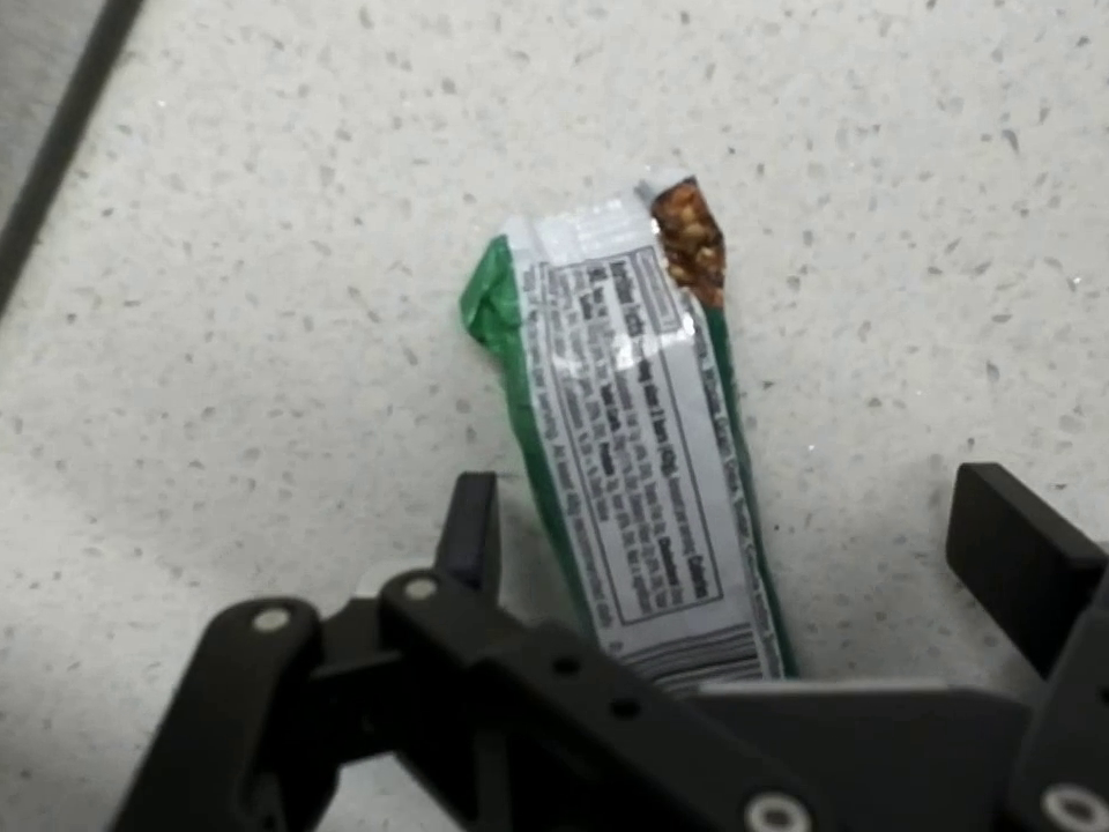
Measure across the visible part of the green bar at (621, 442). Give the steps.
Physical size ≈ 3.8 cm
Edges: (524, 459), (739, 423)
Apparent size = sqrt((739 - 524)^2 + (459 - 423)^2) = 218 px
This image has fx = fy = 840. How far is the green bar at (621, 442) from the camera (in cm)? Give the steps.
Depth = focal length * physical size / apparent size = 840 * 3.8 / 218 = 14.6 cm
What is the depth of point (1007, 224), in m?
0.158
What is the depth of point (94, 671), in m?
0.196
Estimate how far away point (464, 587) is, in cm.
11.3
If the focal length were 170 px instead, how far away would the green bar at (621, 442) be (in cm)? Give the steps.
Depth = focal length * physical size / apparent size = 170 * 3.8 / 218 = 3.0 cm
